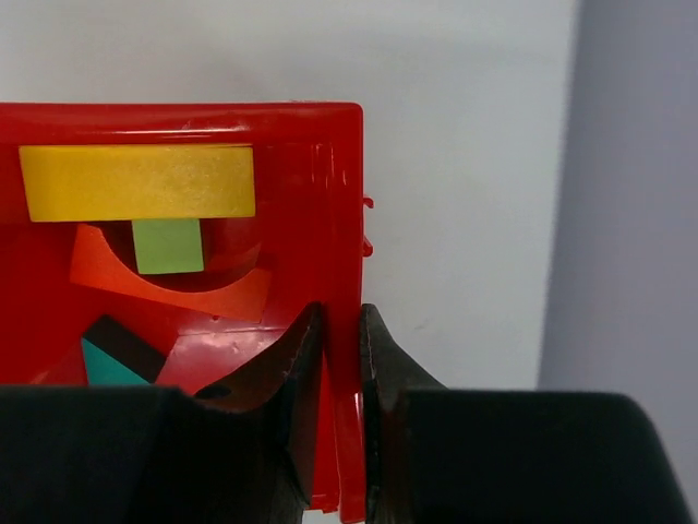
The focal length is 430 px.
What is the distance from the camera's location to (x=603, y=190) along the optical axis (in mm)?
333

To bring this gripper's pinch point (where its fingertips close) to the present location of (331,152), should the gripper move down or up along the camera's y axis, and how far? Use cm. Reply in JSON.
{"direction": "up", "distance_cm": 4.9}

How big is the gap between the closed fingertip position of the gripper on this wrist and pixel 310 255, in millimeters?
36

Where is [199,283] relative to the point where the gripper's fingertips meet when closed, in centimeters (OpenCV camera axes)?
(-5.7, -0.9, 1.9)

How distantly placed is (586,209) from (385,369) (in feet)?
1.027

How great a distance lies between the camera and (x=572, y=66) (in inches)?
11.82

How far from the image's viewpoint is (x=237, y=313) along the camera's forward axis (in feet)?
0.554

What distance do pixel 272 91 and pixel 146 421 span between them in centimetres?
19.9

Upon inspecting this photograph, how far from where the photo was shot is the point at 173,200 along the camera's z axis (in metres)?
0.134

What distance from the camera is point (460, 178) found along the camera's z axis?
274 mm

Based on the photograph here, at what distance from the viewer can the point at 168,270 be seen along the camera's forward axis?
0.514 ft

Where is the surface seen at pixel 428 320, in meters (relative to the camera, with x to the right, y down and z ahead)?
(0.047, 0.041, 0.289)

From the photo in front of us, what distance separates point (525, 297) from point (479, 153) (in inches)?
4.84

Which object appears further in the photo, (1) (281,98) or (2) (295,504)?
(1) (281,98)

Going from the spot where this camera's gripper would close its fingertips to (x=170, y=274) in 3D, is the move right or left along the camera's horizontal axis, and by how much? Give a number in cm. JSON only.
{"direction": "left", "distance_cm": 6.9}

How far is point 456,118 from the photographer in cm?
26.2

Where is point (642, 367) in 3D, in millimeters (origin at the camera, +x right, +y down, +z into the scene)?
(220, 84, 327)

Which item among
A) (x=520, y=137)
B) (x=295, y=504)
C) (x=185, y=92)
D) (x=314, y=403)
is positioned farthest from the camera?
(x=520, y=137)

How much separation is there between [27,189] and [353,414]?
0.121 meters

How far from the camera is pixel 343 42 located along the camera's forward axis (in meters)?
0.217

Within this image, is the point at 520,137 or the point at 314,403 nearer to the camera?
the point at 314,403

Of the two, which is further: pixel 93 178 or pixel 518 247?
pixel 518 247

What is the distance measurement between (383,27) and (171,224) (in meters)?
0.156

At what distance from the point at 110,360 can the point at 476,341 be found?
9.33 inches

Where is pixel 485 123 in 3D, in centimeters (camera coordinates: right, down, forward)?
(8.2, -8.7, 27.4)

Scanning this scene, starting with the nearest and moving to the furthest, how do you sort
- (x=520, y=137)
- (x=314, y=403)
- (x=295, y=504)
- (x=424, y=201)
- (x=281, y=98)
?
1. (x=295, y=504)
2. (x=314, y=403)
3. (x=281, y=98)
4. (x=424, y=201)
5. (x=520, y=137)

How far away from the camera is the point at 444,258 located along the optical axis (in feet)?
0.929
